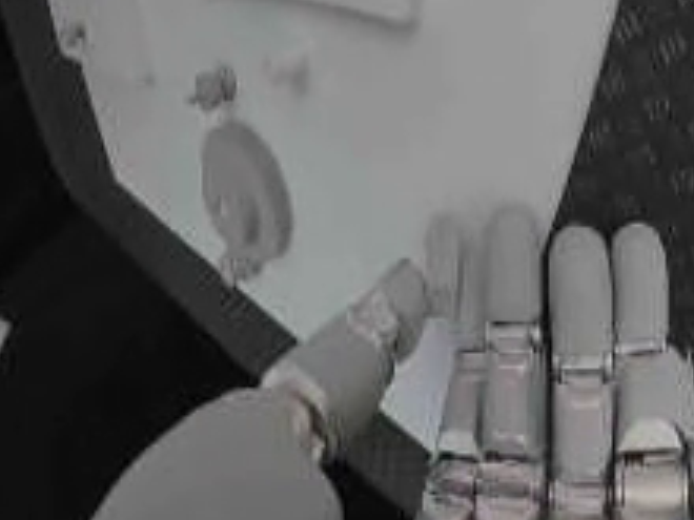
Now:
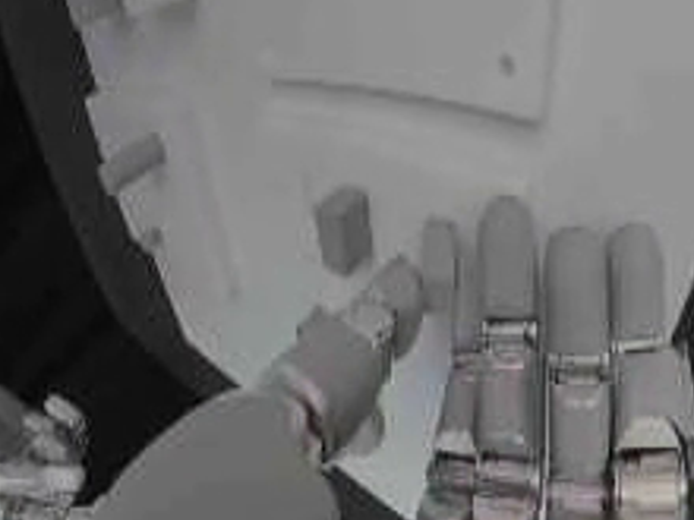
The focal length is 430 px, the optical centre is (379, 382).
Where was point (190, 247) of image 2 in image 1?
[109, 34]
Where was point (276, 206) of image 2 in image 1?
out of view
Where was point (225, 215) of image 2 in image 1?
out of view
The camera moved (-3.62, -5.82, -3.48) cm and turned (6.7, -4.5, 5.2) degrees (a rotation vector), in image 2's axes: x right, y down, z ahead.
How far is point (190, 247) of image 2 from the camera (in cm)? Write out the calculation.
Match in image 1: (109, 34)
Lens distortion: too large to triangulate
Depth by eye ≈ 26.2 cm
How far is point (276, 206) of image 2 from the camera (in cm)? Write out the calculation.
Match in image 1: out of view, so can't triangulate
Depth by eye ≈ 19.4 cm
